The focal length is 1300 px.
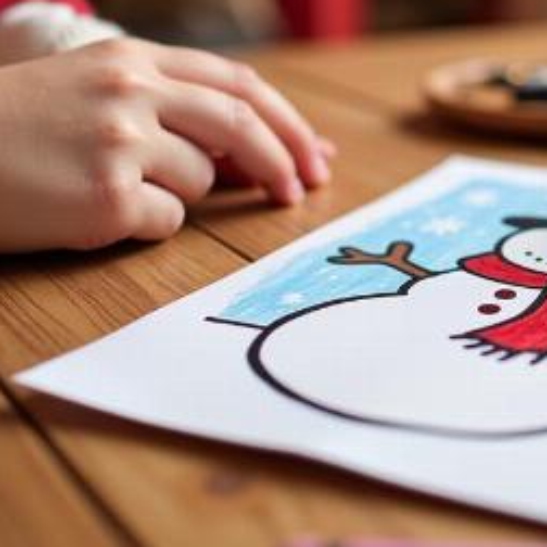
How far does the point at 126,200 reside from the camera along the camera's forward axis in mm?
501

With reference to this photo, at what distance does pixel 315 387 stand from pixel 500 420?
0.19 feet

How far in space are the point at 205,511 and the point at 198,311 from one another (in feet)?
0.44

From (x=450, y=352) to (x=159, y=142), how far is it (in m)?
0.18

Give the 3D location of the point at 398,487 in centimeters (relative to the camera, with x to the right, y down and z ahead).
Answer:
(3, 5, 32)

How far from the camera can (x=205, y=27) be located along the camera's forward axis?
8.64ft

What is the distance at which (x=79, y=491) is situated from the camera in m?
0.34

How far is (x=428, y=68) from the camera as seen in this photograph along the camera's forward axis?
0.86 meters

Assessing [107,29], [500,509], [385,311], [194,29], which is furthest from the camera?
[194,29]

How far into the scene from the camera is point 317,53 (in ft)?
3.14

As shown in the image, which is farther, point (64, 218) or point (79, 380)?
point (64, 218)

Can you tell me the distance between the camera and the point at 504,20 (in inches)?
121

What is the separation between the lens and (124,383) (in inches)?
15.3

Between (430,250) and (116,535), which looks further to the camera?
(430,250)

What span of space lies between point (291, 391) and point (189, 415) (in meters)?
0.03

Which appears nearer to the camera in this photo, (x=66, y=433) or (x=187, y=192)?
(x=66, y=433)

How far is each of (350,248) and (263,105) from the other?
0.33 feet

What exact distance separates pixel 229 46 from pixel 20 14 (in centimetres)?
196

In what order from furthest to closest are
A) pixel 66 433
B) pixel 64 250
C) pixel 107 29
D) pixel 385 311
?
1. pixel 107 29
2. pixel 64 250
3. pixel 385 311
4. pixel 66 433

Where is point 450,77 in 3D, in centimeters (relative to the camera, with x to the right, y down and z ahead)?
(11, -12, 76)

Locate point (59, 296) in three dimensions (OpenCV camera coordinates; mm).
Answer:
(-75, 7, 473)

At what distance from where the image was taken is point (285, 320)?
431 millimetres

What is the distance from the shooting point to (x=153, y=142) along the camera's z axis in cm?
52
